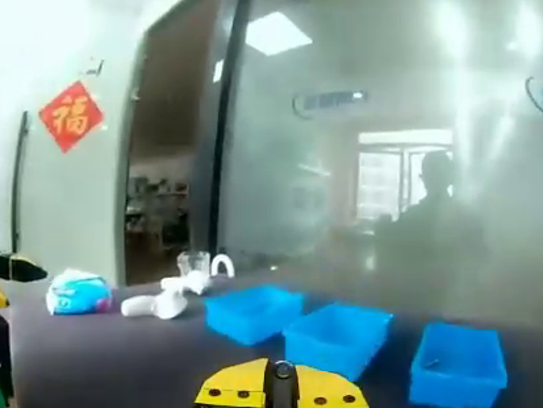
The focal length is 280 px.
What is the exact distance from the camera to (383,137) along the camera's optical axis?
624 mm

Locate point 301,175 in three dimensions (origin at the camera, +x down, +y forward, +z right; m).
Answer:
(-0.079, 0.767, 0.083)

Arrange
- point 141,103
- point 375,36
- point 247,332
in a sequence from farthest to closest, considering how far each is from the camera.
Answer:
point 141,103
point 375,36
point 247,332

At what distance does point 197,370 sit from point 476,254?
57.8 cm

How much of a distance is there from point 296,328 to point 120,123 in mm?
1677

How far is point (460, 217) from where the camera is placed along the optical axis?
50.4 centimetres

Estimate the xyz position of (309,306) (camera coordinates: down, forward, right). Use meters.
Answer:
(0.232, 0.603, 0.086)

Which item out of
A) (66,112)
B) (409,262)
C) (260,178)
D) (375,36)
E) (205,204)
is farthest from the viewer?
(66,112)

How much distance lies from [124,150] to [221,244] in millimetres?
1087

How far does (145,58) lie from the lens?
5.220 ft

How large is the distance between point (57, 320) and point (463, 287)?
0.836 m

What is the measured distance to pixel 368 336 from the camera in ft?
1.338

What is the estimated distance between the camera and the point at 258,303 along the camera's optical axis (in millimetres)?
547

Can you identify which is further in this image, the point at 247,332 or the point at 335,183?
the point at 335,183

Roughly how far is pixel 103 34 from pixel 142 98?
582mm

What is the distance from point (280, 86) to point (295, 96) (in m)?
0.074

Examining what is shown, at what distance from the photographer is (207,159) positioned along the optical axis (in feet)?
3.098

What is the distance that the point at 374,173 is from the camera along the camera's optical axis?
0.637m

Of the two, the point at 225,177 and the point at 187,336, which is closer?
the point at 187,336

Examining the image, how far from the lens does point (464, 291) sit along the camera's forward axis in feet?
1.589

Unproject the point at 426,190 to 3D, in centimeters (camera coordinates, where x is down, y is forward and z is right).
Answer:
(-3.8, 55.7, 34.5)

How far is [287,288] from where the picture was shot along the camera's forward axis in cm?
73.1

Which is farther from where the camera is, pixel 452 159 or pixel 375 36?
pixel 375 36
